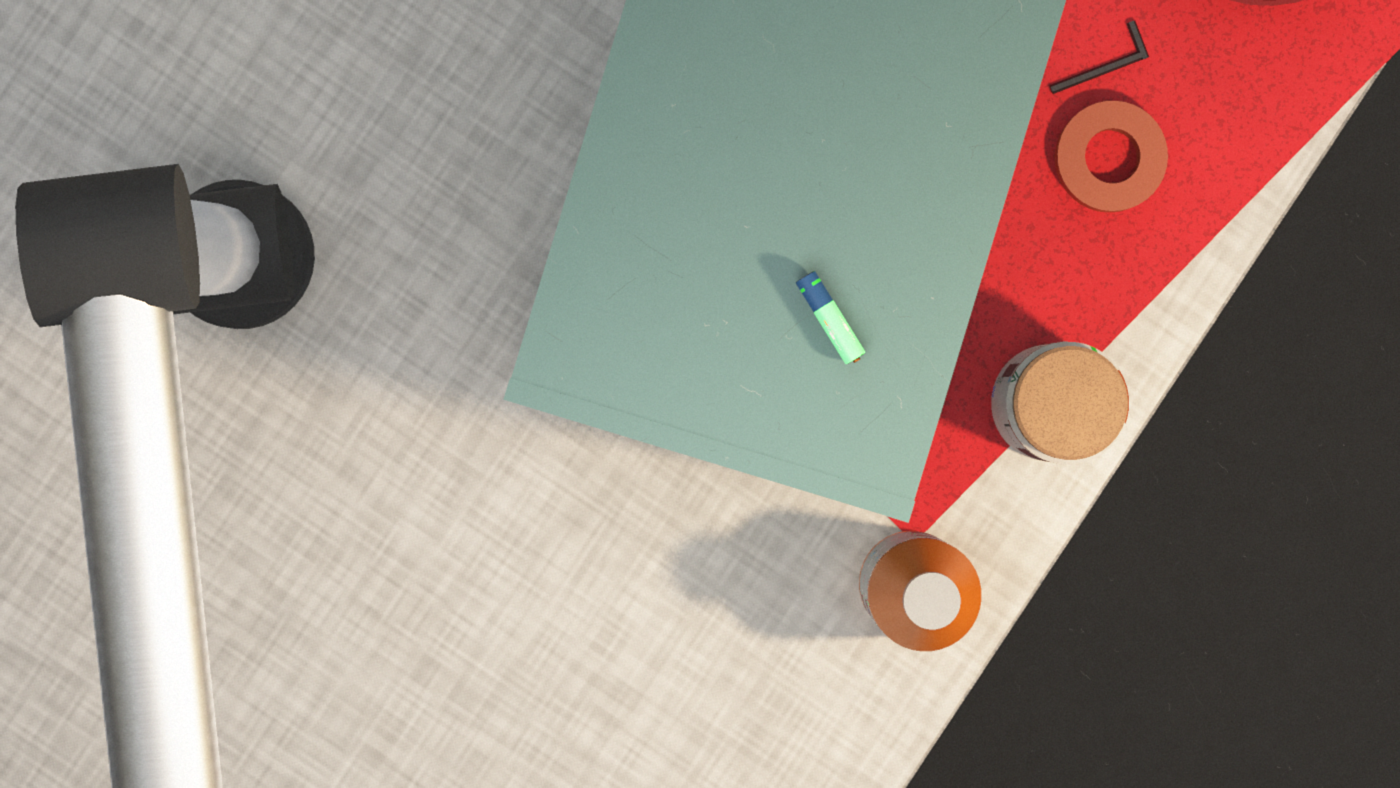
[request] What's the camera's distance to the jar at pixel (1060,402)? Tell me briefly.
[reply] That's 2.05 meters.
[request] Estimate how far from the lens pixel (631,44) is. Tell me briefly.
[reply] Approximately 1.71 meters.
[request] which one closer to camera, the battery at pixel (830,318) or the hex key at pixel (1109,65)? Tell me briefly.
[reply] The battery is closest.
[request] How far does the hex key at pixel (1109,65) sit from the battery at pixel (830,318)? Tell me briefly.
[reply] Looks like 0.53 meters.
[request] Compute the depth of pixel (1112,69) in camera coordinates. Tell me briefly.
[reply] Roughly 2.18 meters from the viewpoint.
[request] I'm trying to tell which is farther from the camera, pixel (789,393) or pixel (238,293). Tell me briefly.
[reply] My answer is pixel (238,293).
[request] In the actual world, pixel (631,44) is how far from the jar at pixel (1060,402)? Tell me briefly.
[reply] Just about 0.44 meters.
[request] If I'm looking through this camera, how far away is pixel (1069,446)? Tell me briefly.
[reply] 2.05 meters or so.
